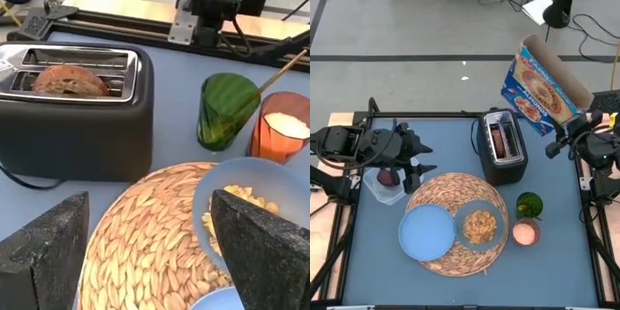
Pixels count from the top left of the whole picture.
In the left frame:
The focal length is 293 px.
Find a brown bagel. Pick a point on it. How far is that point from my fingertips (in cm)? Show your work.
Where the fingertips would meet: pixel (157, 201), depth ≈ 11.0 cm
Brown bagel: pixel (66, 78), depth ≈ 33.5 cm
Forward = object depth - fingertip depth = 33.5 - 11.0 = 22.5 cm
Right of the fingertips ≈ -8.4 cm
Down from the fingertips ≈ -10.1 cm
Total distance = √(forward² + right² + down²) = √(22.5² + (-8.4)² + (-10.1)²) = 26.1 cm
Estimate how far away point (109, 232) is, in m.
0.425
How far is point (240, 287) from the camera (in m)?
0.086
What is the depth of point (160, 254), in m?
0.407
